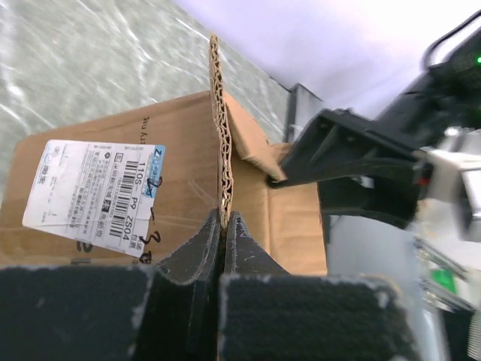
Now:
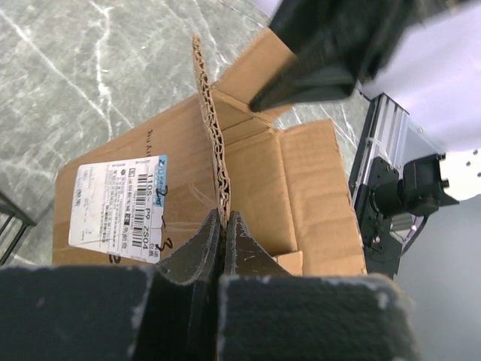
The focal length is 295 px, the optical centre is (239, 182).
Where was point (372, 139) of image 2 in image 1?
[294, 125]
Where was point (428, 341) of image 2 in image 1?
hidden
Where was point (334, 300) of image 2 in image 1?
on the gripper
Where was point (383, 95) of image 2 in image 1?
[298, 85]
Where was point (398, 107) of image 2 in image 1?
[313, 96]
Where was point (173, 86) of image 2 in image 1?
[96, 83]
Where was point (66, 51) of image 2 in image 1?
out of view
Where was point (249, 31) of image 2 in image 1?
[169, 27]
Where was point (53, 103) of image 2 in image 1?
out of view
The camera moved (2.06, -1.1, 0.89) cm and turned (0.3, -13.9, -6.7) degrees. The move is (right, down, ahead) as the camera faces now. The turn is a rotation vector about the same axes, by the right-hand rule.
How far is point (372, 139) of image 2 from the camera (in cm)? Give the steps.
In image 1: (294, 125)
Lens distortion: small
With the camera's turn undone = (294, 125) rotated by (-0.3, 13.9, 6.7) degrees = (380, 134)
Parallax in x = 380 − 372 = 8 px, too small to triangulate
Depth ≈ 63.9 cm
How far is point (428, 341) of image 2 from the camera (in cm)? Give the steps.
In image 1: hidden, so can't triangulate
Depth ≈ 53.7 cm
